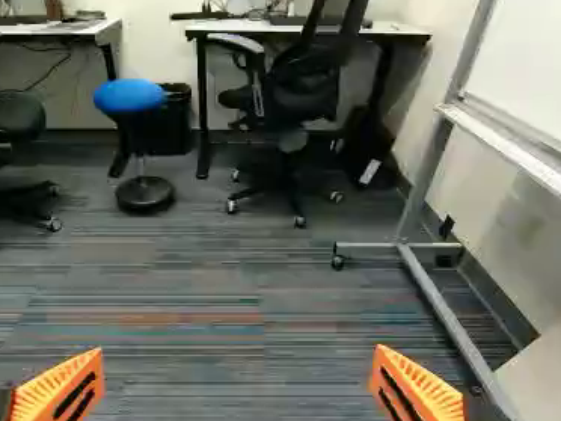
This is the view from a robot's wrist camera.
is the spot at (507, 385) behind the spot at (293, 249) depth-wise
no
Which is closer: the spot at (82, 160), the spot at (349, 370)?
Measured from the camera, the closer of the spot at (82, 160) and the spot at (349, 370) is the spot at (349, 370).
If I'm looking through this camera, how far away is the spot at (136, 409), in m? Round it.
The depth at the spot at (136, 409) is 0.94 m.
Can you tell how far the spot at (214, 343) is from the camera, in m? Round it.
The picture puts the spot at (214, 343) at a depth of 1.19 m.
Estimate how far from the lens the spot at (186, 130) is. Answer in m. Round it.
The camera's distance to the spot at (186, 130) comes out to 2.56 m.
